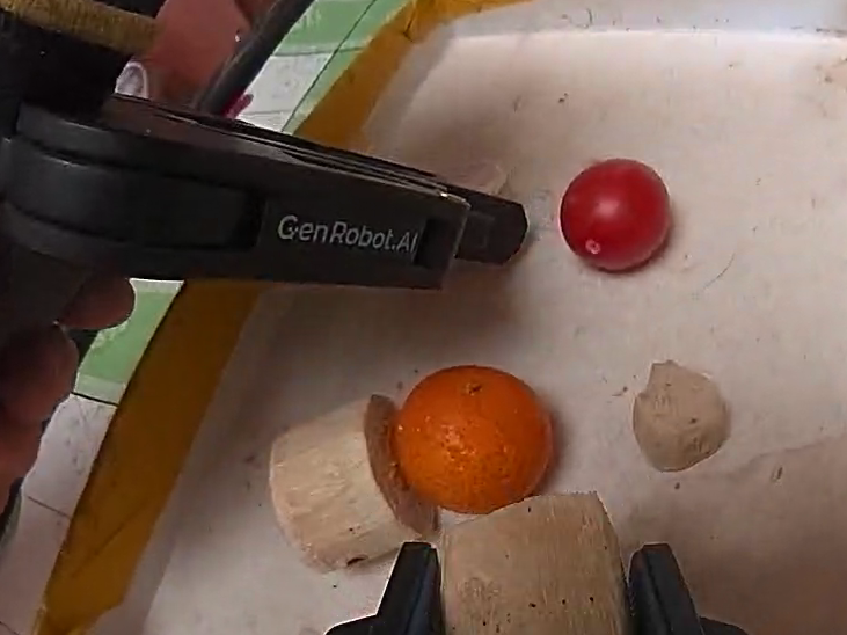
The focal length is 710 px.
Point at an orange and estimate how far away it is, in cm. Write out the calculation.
Location: (472, 435)
Edge pixels: (393, 440), (552, 440)
Span in the image = 552 - 393 = 159 px
Actual span ≈ 3.6 cm
Distance from the camera = focal length · actual span / span in the image = 710 · 3.6 / 159 = 16.1 cm
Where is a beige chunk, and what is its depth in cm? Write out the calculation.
Location: (535, 618)
Edge pixels: (443, 619), (624, 594)
Span in the image = √((624 - 443)² + (619 - 594)²) = 183 px
Actual span ≈ 2.7 cm
Distance from the camera = focal length · actual span / span in the image = 710 · 2.7 / 183 = 10.5 cm
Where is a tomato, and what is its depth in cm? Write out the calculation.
Location: (613, 210)
Edge pixels: (560, 215), (670, 215)
Span in the image = 670 - 560 = 110 px
Actual span ≈ 2.9 cm
Distance from the camera = focal length · actual span / span in the image = 710 · 2.9 / 110 = 18.7 cm
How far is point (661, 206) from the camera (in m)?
0.184
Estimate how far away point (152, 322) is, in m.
0.249
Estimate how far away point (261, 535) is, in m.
0.183
